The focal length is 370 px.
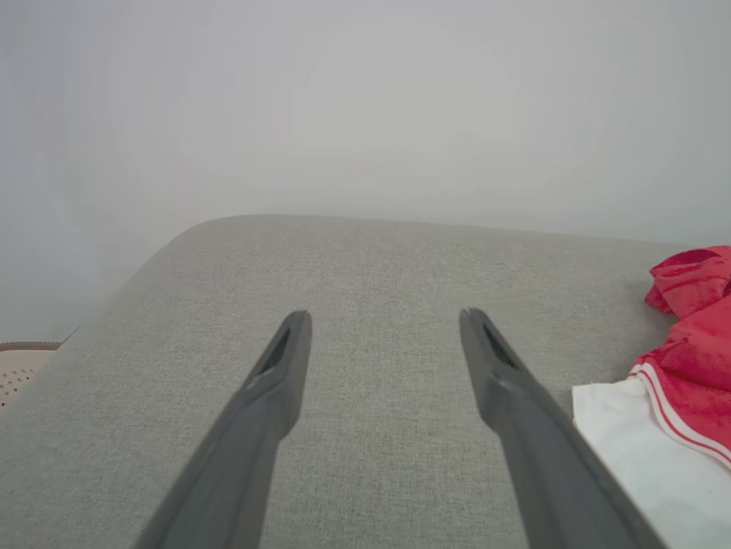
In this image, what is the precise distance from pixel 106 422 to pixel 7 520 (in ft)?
0.224

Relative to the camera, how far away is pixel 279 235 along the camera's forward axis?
0.454 meters

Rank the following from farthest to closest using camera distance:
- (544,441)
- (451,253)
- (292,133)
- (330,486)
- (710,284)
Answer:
1. (292,133)
2. (451,253)
3. (710,284)
4. (330,486)
5. (544,441)

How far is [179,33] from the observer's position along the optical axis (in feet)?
1.723

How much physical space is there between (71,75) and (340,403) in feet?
2.207

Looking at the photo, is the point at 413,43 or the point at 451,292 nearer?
the point at 451,292

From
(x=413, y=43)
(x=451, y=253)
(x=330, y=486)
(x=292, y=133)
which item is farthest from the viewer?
(x=292, y=133)

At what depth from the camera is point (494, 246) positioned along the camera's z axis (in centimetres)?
41.7

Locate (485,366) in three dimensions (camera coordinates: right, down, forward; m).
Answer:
(0.026, 0.020, 0.080)

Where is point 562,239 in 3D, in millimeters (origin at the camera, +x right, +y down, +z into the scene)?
(233, -41, 430)

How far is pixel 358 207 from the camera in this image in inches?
25.37

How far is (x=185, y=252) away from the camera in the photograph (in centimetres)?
43.9

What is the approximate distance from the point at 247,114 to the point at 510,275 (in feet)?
1.511

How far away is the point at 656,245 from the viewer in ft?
1.392

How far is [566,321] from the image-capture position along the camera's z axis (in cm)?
30.9

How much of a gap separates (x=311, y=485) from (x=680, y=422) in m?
0.229

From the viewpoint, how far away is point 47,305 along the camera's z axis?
73.4 centimetres

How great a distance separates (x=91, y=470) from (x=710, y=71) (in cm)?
80.5

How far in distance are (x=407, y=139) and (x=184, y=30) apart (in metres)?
0.351

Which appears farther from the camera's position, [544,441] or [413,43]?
[413,43]

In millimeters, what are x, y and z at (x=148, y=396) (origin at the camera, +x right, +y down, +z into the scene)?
(-153, 86, 274)

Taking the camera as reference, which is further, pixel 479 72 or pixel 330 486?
pixel 479 72

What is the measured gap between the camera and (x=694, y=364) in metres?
0.230
